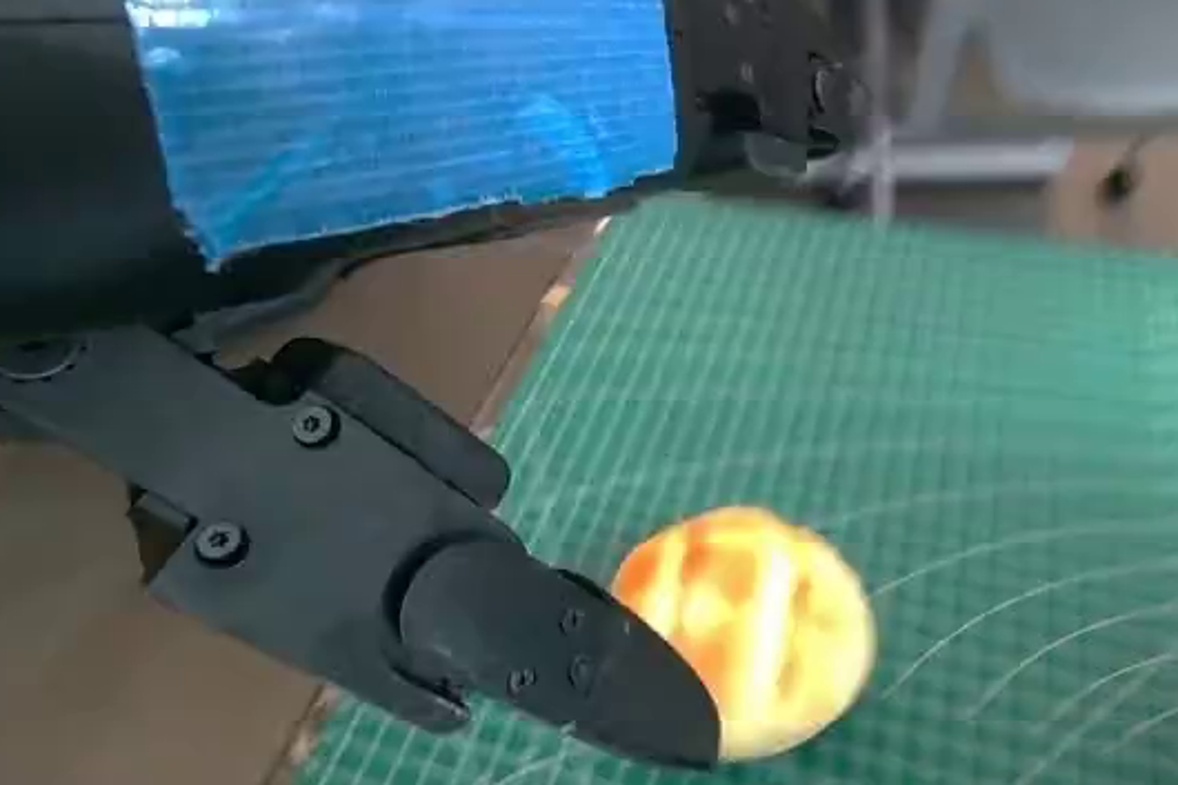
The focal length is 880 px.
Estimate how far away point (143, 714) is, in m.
0.280
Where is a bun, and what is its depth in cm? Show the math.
Pixel: (750, 630)
Edges: (691, 519), (828, 724)
Apparent span = √((828 - 691)² + (724 - 519)²) = 247 px
Physical span ≈ 6.7 cm
Distance from the camera = focal length · physical span / apparent span = 880 · 6.7 / 247 = 23.9 cm
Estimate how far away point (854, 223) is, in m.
0.418
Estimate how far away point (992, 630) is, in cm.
27.5
